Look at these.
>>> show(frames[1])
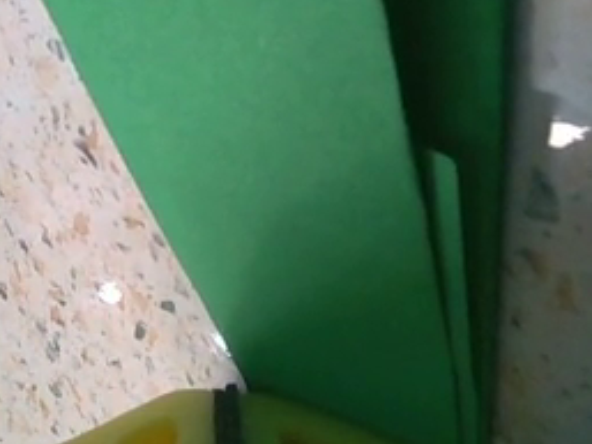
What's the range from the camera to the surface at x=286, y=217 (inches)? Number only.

2.8

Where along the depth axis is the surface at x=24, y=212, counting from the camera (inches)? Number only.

4.6

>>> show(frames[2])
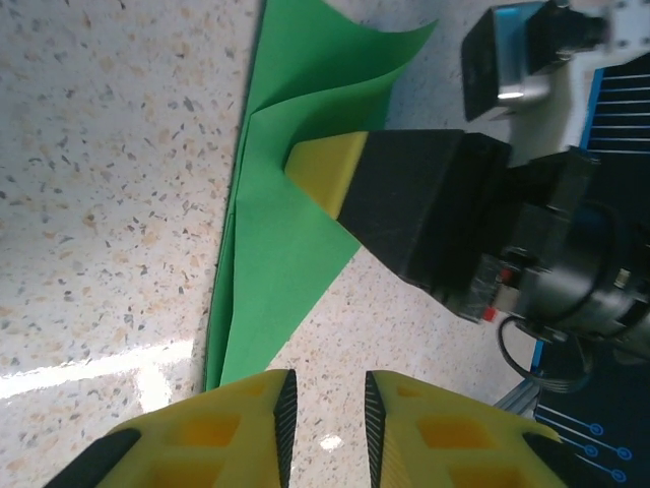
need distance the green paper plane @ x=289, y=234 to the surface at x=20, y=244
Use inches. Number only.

4.1

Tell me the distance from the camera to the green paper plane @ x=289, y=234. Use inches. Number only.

7.4

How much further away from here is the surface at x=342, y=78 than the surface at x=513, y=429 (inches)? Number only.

5.1

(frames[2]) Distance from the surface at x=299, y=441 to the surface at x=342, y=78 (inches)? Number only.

7.7

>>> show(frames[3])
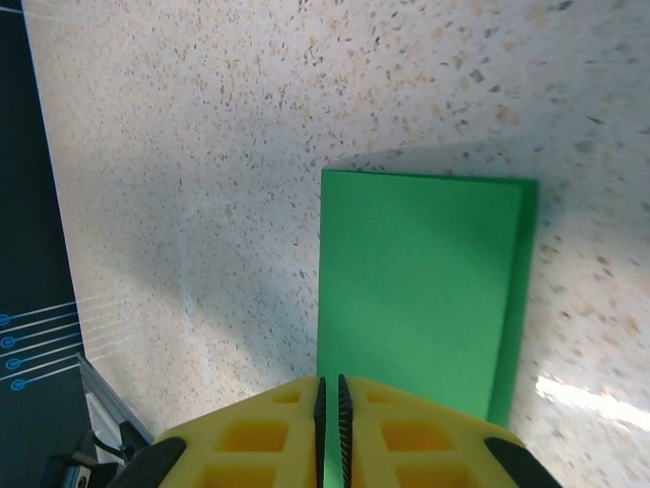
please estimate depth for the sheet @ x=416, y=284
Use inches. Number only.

5.9

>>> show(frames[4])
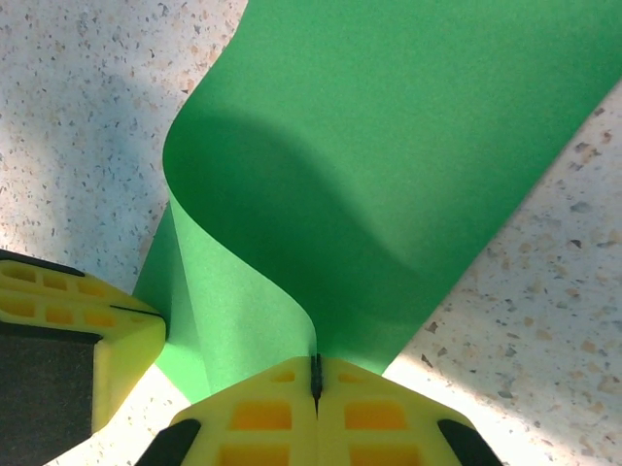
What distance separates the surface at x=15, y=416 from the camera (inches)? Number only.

4.1

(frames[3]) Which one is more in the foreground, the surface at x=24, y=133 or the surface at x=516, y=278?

surface at x=516, y=278

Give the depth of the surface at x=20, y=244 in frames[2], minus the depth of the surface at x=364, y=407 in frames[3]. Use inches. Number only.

1.6

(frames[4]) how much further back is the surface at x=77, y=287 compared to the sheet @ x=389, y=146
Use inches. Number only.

1.3

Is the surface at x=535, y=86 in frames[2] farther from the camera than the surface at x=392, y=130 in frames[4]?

yes

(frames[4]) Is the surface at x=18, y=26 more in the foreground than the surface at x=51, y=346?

no

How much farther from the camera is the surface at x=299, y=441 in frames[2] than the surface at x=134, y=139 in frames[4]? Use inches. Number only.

2.9

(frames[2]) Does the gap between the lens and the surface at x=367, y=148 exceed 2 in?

yes

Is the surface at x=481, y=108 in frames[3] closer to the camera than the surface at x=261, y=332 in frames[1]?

no

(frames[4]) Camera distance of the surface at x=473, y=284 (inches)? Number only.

3.9

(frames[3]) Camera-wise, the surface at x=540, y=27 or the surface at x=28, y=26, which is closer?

surface at x=540, y=27

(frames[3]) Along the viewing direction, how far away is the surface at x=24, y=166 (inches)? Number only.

21.9

